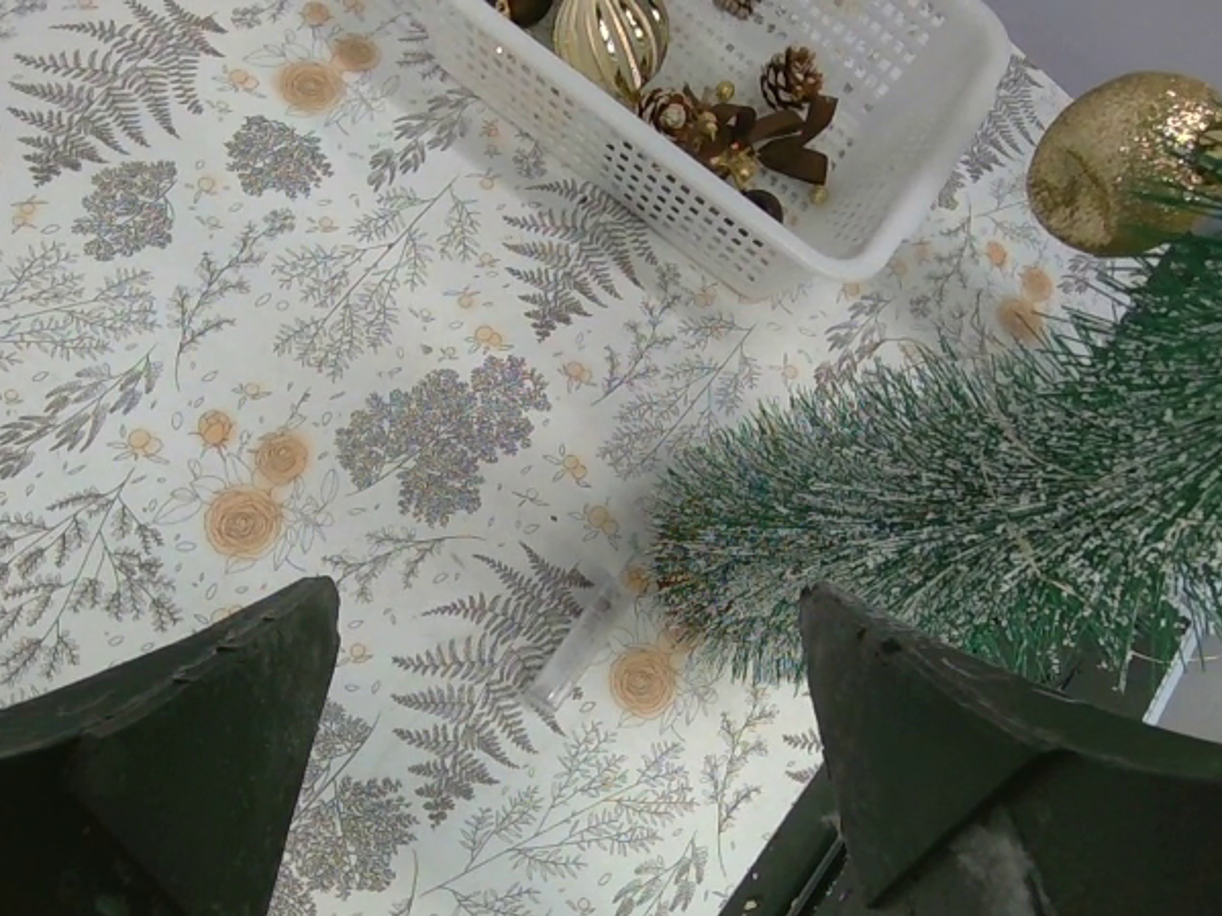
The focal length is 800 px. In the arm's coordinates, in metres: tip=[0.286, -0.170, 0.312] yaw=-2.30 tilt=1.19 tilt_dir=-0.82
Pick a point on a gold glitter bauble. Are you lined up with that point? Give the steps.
Gold glitter bauble: pixel (1112, 147)
Going straight down, the gripper lands at: (442, 700)
Offset right in the image ≈ 0.105 m
Offset up in the image ≈ 0.093 m
Image right, in the arm's axes = (cos(yaw), sin(yaw)) = (cos(-2.30), sin(-2.30)) = (-0.666, -0.746)
Image up, in the arm's axes = (-sin(yaw), cos(yaw)) = (0.746, -0.666)
Move = offset right × image right + offset up × image up = 0.105 × (-0.666, -0.746) + 0.093 × (0.746, -0.666) = (-0.001, -0.140) m
Target = tip + move = (0.286, -0.170) + (-0.001, -0.140) = (0.285, -0.310) m
Length of the move = √((-0.001)² + (-0.140)²) = 0.140 m
Lined up (within 0.02 m)? 0.140 ≥ 0.02, so no
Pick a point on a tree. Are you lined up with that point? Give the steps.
Tree: pixel (1053, 525)
Going straight down, the gripper lands at: (442, 700)
Offset right in the image ≈ 0.127 m
Offset up in the image ≈ 0.028 m
Image right, in the arm's axes = (cos(yaw), sin(yaw)) = (cos(-2.30), sin(-2.30)) = (-0.666, -0.746)
Image up, in the arm's axes = (-sin(yaw), cos(yaw)) = (0.746, -0.666)
Move = offset right × image right + offset up × image up = 0.127 × (-0.666, -0.746) + 0.028 × (0.746, -0.666) = (-0.064, -0.113) m
Target = tip + move = (0.286, -0.170) + (-0.064, -0.113) = (0.222, -0.283) m
Length of the move = √((-0.064)² + (-0.113)²) = 0.130 m
Lined up (within 0.02 m)? 0.130 ≥ 0.02, so no
